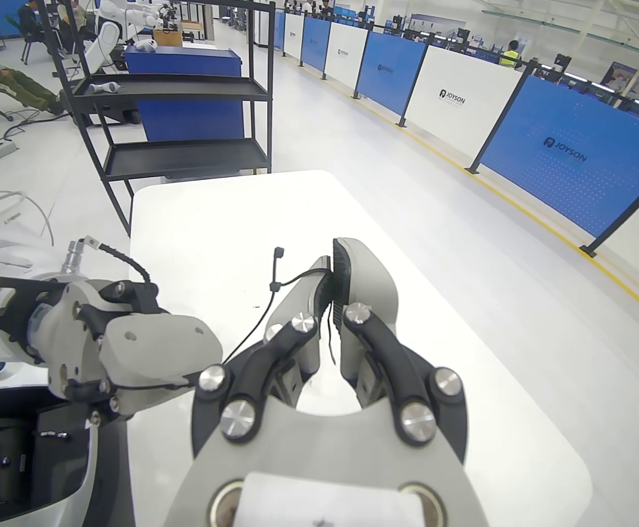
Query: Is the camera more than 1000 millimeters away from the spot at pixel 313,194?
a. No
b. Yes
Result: a
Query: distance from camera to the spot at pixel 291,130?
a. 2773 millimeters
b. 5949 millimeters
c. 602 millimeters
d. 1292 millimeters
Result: a
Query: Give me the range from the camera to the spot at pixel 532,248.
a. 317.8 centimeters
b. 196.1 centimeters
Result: b
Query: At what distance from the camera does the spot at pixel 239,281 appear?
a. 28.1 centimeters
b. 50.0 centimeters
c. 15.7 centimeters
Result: b
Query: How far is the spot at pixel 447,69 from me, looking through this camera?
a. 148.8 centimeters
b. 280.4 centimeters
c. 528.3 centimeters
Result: b
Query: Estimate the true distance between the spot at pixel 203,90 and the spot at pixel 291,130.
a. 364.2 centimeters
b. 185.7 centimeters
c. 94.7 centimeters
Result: b
